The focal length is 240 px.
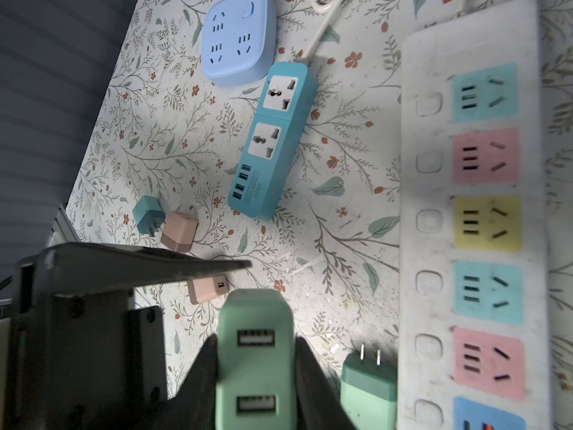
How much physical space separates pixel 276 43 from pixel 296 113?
0.385 ft

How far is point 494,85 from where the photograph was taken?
0.606 ft

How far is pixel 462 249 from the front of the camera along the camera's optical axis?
0.608 feet

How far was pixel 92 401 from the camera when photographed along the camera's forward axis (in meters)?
0.100

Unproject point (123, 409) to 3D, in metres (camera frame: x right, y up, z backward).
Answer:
(-0.083, -0.092, -0.116)

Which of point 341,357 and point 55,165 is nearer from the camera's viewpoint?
point 341,357

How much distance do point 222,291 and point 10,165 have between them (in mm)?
561

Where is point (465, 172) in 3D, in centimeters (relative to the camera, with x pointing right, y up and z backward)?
(12.3, 2.9, -18.8)

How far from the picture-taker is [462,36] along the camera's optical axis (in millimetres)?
194

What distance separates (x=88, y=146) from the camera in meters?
0.513

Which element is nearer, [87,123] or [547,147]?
[547,147]

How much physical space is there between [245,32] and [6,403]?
34.6 cm

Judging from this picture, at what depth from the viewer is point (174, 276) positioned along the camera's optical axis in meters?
0.098

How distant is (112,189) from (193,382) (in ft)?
1.657

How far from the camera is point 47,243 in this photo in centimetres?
57.2

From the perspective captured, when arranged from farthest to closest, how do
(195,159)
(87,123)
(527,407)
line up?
(87,123)
(195,159)
(527,407)

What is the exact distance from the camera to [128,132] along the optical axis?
17.30 inches

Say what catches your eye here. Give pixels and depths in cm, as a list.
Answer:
- white power strip [468, 224]: 18.5 cm
- green plug [254, 311]: 8.0 cm
